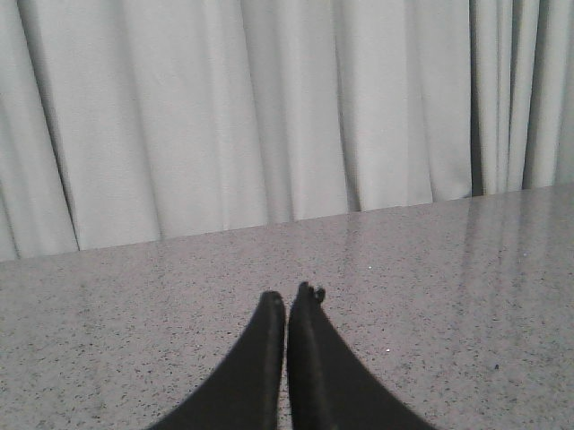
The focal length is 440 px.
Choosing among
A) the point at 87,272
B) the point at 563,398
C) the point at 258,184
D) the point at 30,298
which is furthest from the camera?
the point at 258,184

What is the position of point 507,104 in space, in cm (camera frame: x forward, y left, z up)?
(77.3, -38.0, 16.1)

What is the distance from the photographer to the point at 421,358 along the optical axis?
13.75 inches

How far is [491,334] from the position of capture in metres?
0.376

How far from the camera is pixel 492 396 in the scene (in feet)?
1.008

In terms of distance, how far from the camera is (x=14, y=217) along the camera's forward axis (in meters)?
0.567

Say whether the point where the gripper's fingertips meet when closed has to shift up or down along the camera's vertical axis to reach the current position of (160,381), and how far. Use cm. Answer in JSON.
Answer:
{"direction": "down", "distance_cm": 10.7}

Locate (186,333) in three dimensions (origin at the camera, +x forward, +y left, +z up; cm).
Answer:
(39.7, 9.0, -12.2)

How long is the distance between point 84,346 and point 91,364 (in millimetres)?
31

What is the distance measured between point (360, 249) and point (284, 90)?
0.823ft

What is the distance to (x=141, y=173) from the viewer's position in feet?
1.970

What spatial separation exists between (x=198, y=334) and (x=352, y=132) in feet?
1.385

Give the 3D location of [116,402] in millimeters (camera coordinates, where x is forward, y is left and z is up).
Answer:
(318, 122, -146)

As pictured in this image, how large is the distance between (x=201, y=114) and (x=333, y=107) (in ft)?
0.647

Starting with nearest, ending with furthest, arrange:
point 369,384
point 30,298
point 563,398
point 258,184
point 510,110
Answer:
point 369,384 < point 563,398 < point 30,298 < point 258,184 < point 510,110

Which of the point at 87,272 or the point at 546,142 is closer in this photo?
the point at 87,272

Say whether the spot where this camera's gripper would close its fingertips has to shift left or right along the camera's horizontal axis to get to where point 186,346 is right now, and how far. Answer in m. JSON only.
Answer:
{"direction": "left", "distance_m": 0.085}

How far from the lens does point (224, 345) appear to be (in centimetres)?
37.8

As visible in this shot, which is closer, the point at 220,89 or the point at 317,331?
the point at 317,331

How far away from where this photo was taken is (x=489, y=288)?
17.82 inches

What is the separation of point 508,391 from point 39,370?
1.164ft

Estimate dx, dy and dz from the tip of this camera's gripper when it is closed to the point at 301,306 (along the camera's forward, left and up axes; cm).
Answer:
(-1.4, -0.4, 0.8)

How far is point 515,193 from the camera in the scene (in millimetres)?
777

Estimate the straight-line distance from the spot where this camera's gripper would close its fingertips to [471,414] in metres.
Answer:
0.240

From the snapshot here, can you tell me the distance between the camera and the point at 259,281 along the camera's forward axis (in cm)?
48.9

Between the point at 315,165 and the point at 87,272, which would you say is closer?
the point at 87,272

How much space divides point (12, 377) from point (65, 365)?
0.039 metres
